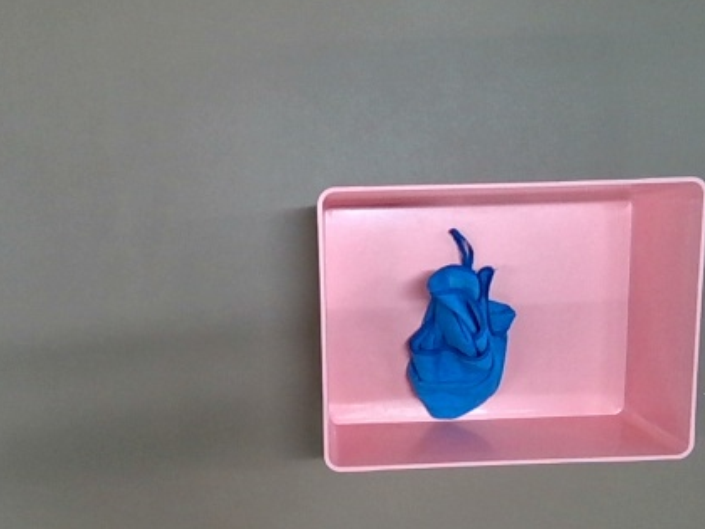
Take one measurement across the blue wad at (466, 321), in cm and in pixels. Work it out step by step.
Actual span ~ 14.9 cm
Edge pixels: (438, 416), (483, 267)
Apparent span = sqrt((483 - 438)**2 + (416 - 267)**2) = 156 px
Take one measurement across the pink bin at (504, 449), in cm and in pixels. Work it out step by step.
Actual span ~ 32.5 cm
Edge pixels: (321, 330), (700, 319)
Apparent span = sqrt((700 - 321)**2 + (330 - 319)**2) = 379 px
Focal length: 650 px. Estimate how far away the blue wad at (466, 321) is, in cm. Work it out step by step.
Depth = focal length * actual span / apparent span = 650 * 14.9 / 156 = 62.1 cm
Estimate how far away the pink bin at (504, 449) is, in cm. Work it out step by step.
Depth = focal length * actual span / apparent span = 650 * 32.5 / 379 = 55.7 cm
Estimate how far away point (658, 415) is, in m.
0.589
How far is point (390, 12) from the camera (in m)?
0.585
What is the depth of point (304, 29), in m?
0.587
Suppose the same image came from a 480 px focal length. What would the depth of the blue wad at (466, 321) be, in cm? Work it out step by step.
Depth = focal length * actual span / apparent span = 480 * 14.9 / 156 = 45.8 cm
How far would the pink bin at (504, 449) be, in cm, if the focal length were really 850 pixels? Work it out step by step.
Depth = focal length * actual span / apparent span = 850 * 32.5 / 379 = 72.9 cm
